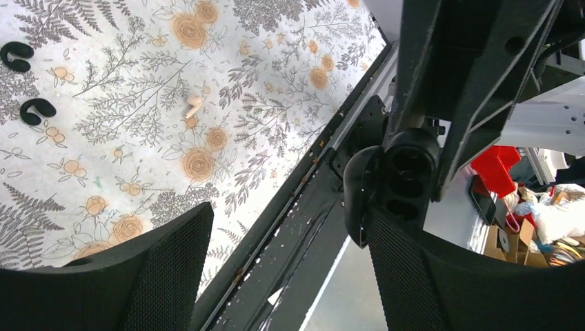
What distance is the rounded earbud @ (45, 108) from the robot's fingertips?
Options: 27.7 cm | 54.3 cm | 7.2 cm | 14.2 cm
-> 27.7 cm
